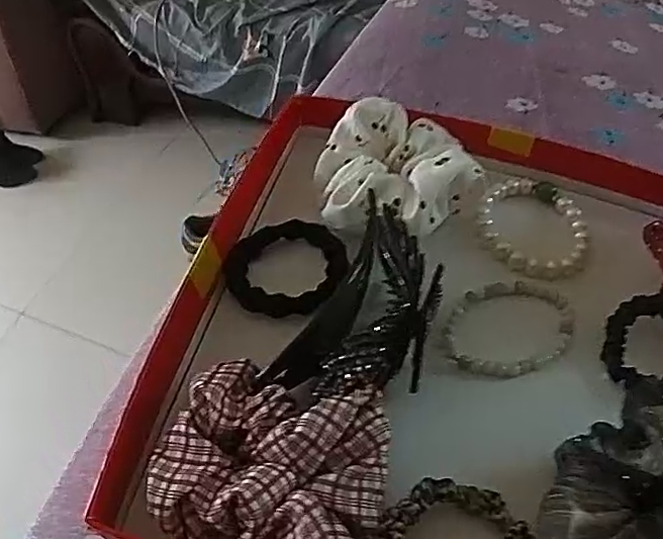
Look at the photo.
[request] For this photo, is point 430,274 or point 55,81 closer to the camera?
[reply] point 430,274
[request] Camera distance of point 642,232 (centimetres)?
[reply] 32.6
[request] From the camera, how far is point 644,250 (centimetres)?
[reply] 31.6
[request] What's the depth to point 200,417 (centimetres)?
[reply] 21.7
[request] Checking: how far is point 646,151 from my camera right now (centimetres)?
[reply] 38.9
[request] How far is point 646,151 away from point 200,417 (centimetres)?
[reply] 34.7
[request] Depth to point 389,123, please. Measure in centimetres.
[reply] 32.3
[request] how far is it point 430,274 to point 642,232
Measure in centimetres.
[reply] 13.7
